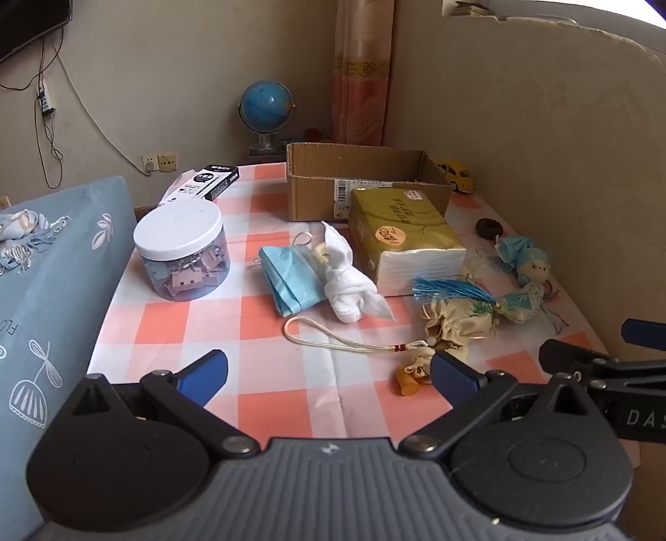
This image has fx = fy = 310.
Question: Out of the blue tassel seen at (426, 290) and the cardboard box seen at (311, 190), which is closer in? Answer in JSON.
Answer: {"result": "blue tassel"}

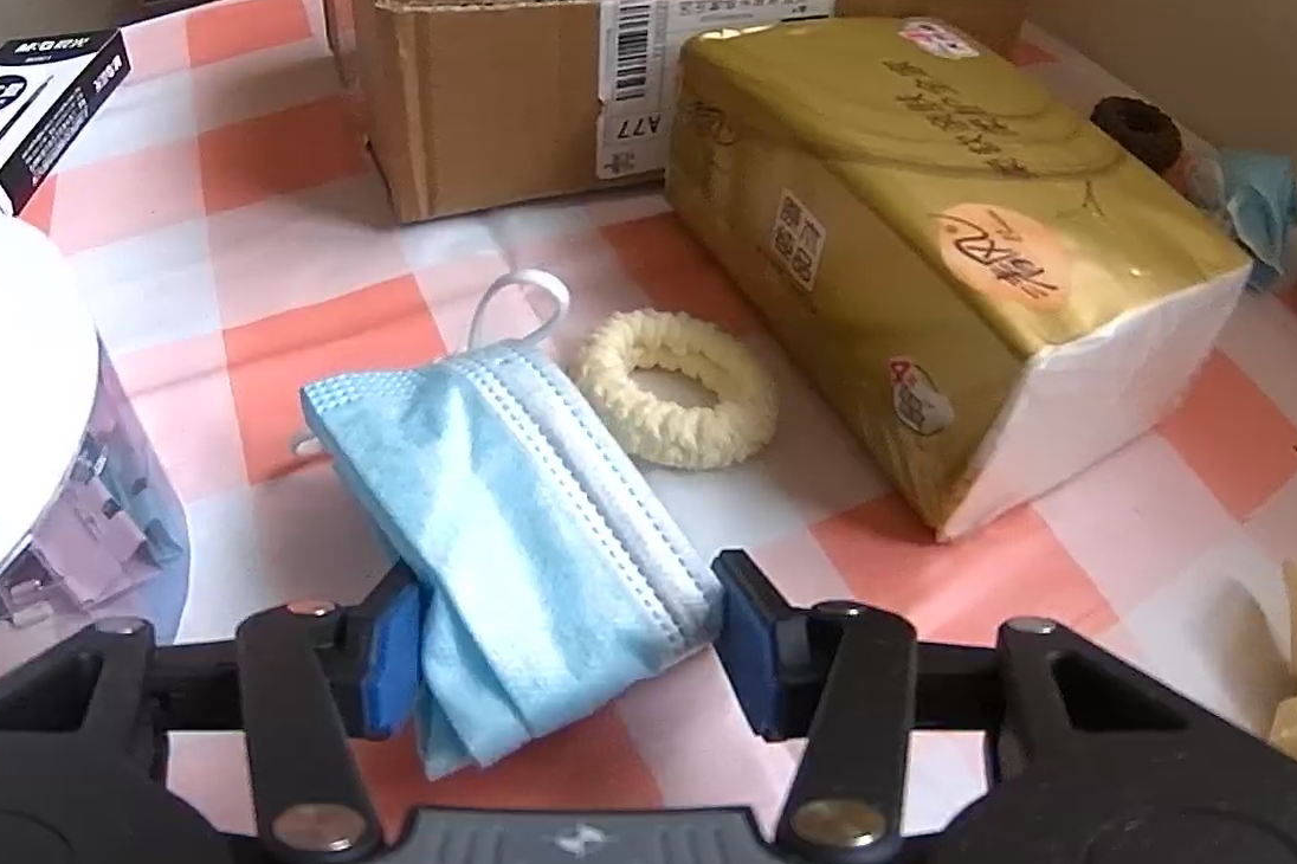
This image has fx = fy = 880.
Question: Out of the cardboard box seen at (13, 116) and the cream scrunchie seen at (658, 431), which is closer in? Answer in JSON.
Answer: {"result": "cream scrunchie"}

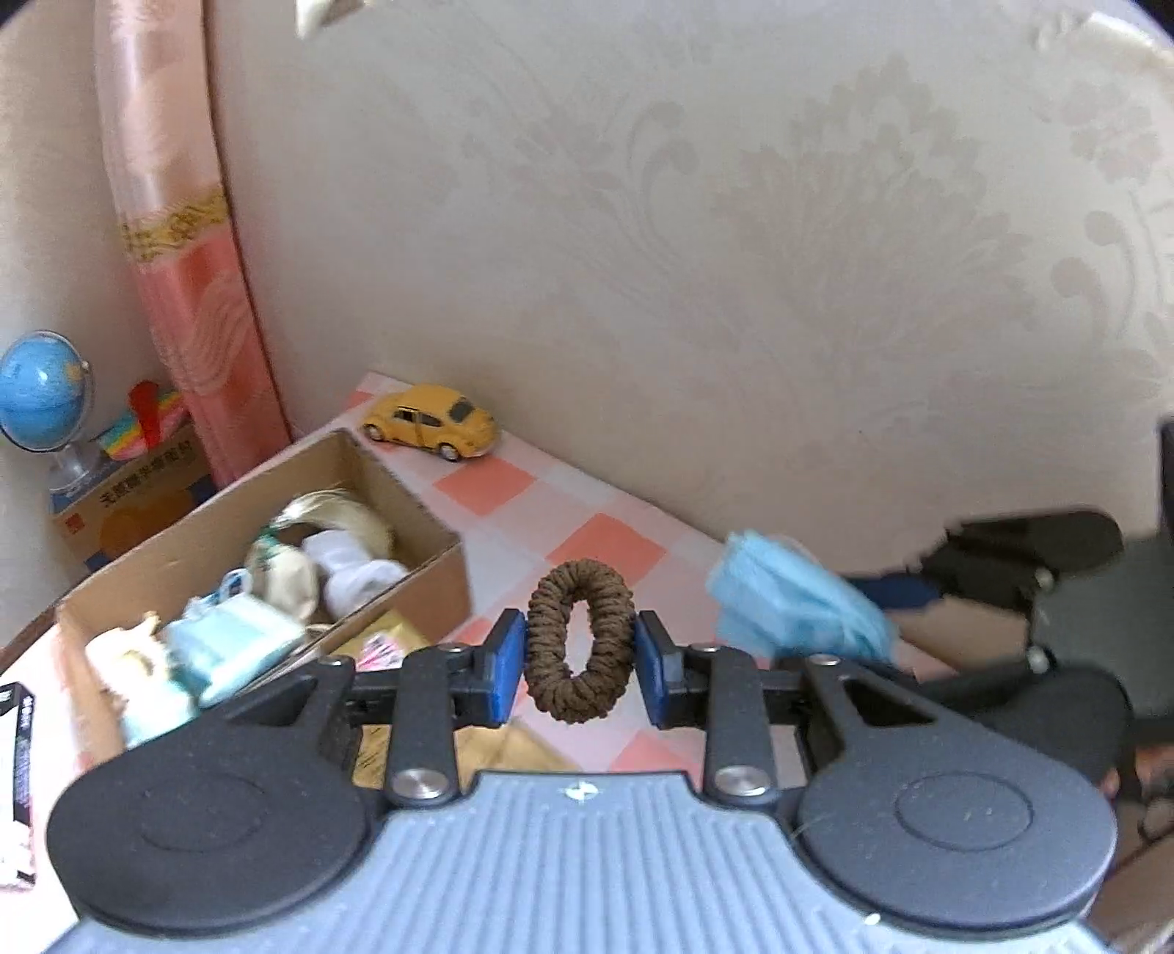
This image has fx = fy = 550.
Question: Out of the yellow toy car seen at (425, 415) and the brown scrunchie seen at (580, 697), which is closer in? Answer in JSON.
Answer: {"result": "brown scrunchie"}

